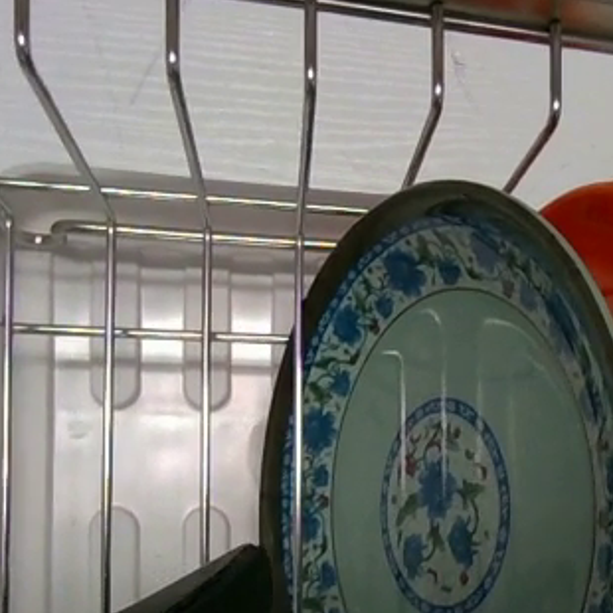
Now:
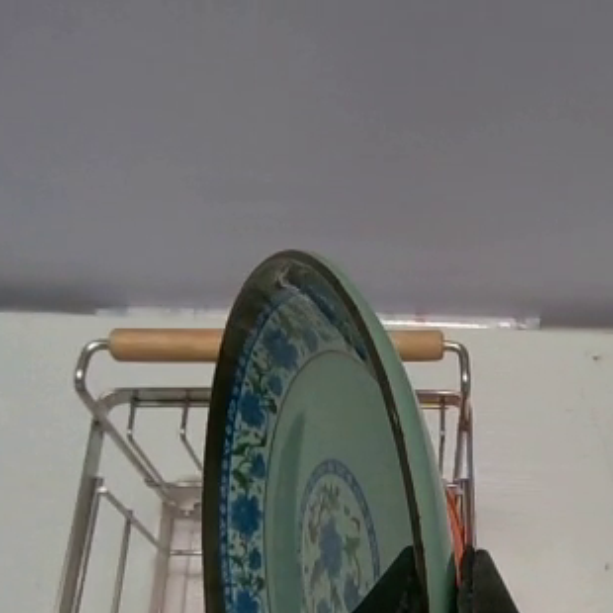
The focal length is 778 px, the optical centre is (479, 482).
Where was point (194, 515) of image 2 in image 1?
[53, 244]
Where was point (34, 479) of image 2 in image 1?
out of view
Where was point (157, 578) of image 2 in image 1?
out of view
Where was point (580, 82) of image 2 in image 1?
out of view
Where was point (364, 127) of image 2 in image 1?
out of view
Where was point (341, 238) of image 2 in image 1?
out of view
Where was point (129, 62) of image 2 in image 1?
out of view
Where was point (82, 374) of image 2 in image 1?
out of view
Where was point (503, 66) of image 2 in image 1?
out of view
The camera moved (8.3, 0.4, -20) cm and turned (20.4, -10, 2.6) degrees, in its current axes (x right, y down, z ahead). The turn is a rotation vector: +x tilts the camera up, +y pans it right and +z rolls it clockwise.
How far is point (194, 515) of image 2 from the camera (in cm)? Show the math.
In image 1: (53, 244)
Lens distortion: small
Without the rotation = (53, 244) rotated by (-20.4, 10, -2.6) degrees = (225, 550)
Parallax in y = 550 - 515 = 35 px
Pixels from centre = 550 - 482 = 68 px
Depth = (focal length × move down - pixels from centre × move ahead) / parallax = (778 × 0.4 - 68 × (-20)) / 35 = (311.2 - (-1360)) / 35 = 1671.2 / 35 = 47.7 cm
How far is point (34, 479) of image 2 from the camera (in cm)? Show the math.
In image 1: out of view, so can't triangulate
Depth ≈ 49.1 cm
